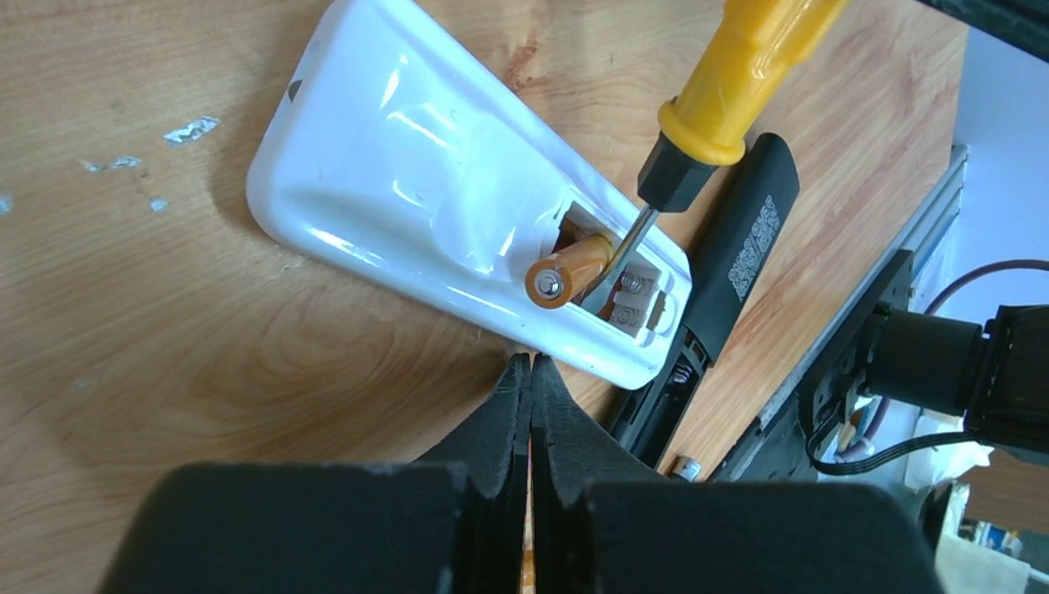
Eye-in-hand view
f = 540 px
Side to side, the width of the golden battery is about 1.1 centimeters.
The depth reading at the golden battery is 12.0 centimeters.
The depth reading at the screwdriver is 8.9 centimeters.
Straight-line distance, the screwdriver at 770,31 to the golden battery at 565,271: 5.9 centimeters.
